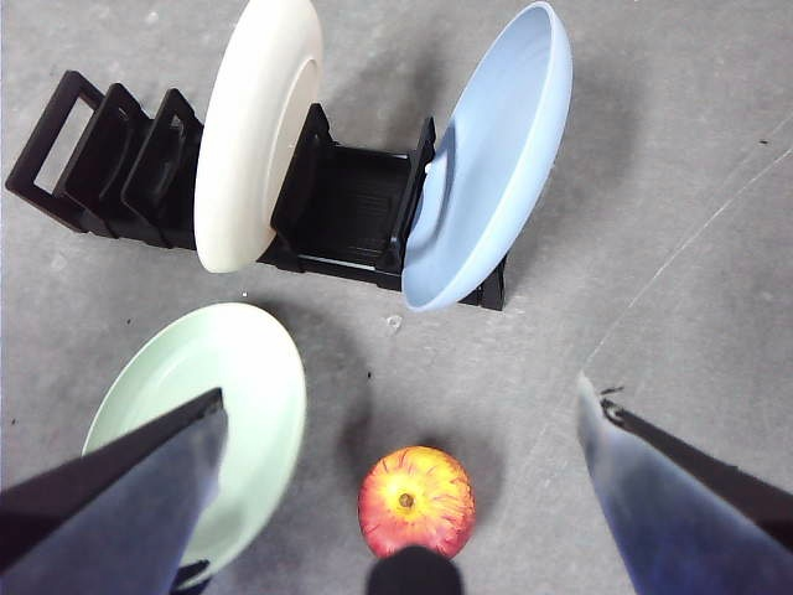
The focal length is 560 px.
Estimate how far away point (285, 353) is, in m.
0.41
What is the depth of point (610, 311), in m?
0.40
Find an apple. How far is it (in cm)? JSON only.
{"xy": [416, 502], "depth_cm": 32.5}
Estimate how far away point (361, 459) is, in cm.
39.8
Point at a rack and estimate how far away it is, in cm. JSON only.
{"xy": [353, 216], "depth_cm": 46.3}
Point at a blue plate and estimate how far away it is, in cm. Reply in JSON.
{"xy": [490, 160], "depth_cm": 37.8}
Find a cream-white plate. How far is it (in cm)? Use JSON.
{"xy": [254, 130], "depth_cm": 30.1}
